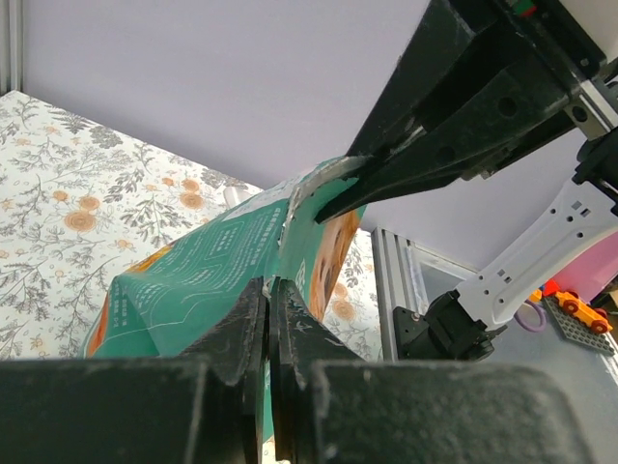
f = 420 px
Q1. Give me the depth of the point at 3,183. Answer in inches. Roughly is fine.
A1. 21

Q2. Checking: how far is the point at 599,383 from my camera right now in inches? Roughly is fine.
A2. 32

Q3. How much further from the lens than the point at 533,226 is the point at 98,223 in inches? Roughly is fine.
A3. 4

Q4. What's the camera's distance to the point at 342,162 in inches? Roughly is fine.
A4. 7

